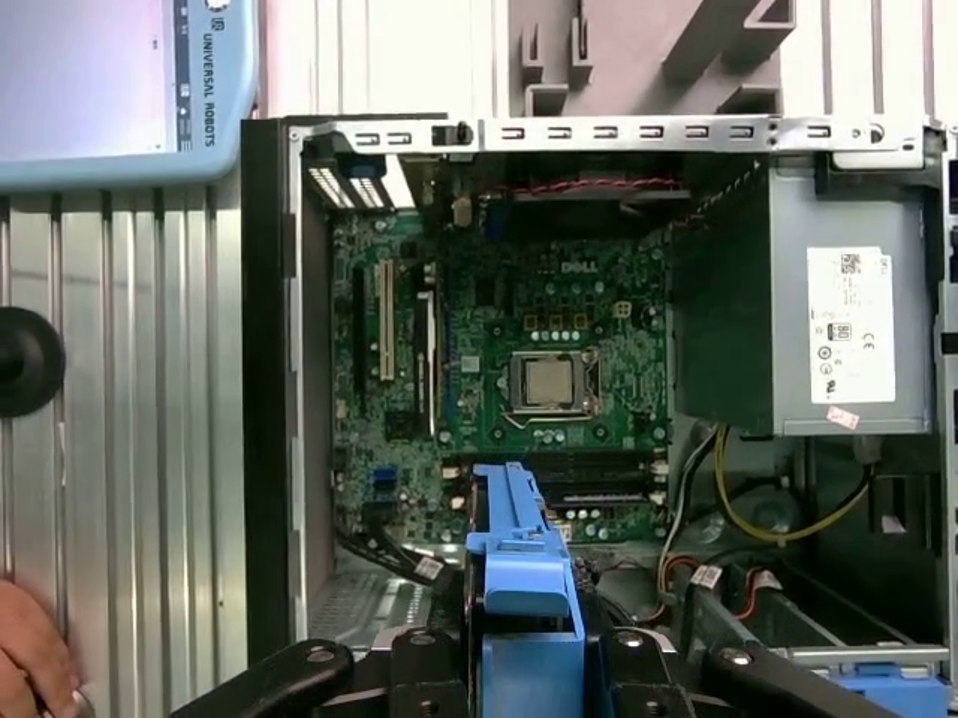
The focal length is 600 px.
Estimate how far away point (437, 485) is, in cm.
43.1
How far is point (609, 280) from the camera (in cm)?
43.4
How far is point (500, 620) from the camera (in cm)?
13.1
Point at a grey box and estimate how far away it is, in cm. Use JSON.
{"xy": [746, 343], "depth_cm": 32.3}
